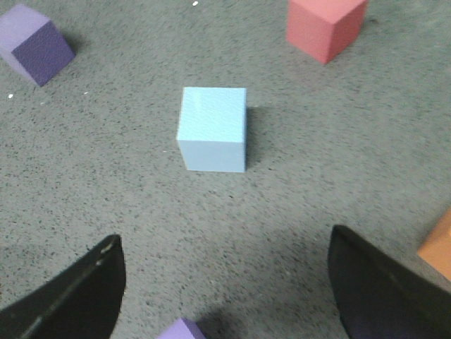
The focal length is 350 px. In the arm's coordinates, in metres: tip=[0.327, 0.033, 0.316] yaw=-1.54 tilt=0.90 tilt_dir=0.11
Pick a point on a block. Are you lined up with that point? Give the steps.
Block: at (33, 47)
Spot straight below the gripper: (257, 325)
Error right in the image ~ -0.233 m
Error up in the image ~ 0.286 m
Image right, in the arm's axes = (cos(yaw), sin(yaw)) = (cos(-1.54), sin(-1.54)) = (0.031, -1.000)
Image up, in the arm's axes = (-sin(yaw), cos(yaw)) = (1.000, 0.031)
Move = error right * image right + error up * image up = -0.233 * (0.031, -1.000) + 0.286 * (1.000, 0.031) = (0.279, 0.242) m
New position = tip + move = (0.327, 0.033) + (0.279, 0.242) = (0.606, 0.275) m
Distance to move = sqrt(0.279**2 + 0.242**2) = 0.369 m
Lined up (within 0.02 m)? 0.369 >= 0.02, so no
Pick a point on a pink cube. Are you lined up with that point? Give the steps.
Pink cube: at (321, 26)
Spot straight below the gripper: (257, 325)
Error right in the image ~ 0.090 m
Error up in the image ~ 0.283 m
Image right, in the arm's axes = (cos(yaw), sin(yaw)) = (cos(-1.54), sin(-1.54)) = (0.031, -1.000)
Image up, in the arm's axes = (-sin(yaw), cos(yaw)) = (1.000, 0.031)
Move = error right * image right + error up * image up = 0.090 * (0.031, -1.000) + 0.283 * (1.000, 0.031) = (0.286, -0.081) m
New position = tip + move = (0.327, 0.033) + (0.286, -0.081) = (0.613, -0.048) m
Distance to move = sqrt(0.286**2 + (-0.081)**2) = 0.297 m
Lined up (within 0.02 m)? 0.297 >= 0.02, so no
